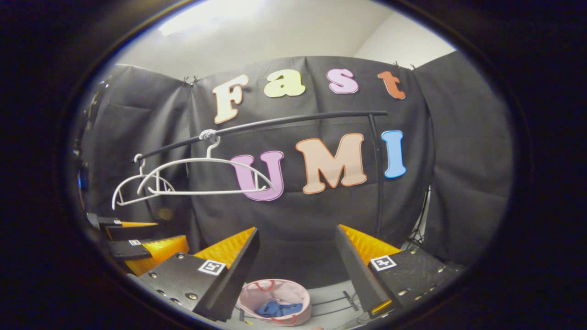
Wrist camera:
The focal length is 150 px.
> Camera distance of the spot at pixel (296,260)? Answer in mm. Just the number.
762
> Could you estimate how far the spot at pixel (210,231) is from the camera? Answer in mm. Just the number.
754
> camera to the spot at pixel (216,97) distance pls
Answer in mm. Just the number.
741
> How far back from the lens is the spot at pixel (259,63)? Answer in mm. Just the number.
740
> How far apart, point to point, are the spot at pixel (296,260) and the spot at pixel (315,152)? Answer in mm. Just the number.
752
